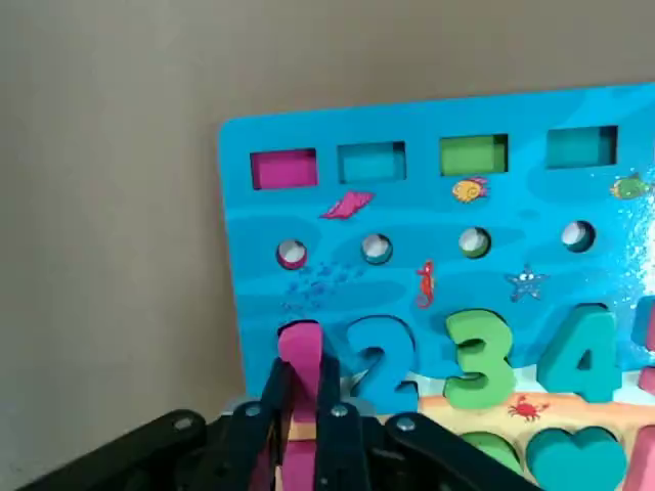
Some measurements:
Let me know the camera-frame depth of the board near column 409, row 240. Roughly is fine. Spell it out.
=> one hundred sixty-three millimetres
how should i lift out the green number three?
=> grip it gently by its opposite edges and pull it straight up, away from the board, so it doesn't catch on its slot.
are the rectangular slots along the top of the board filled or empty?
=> the rectangular slots look empty, with just their coloured bottoms showing.
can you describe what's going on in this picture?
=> a black gripper is reaching in from the bottom around a pink number one on a blue children's puzzle board. the board has colourful number pieces, round holes, rectangular recesses and little sea creature pictures, and it's lying on a plain greyish-brown surface.
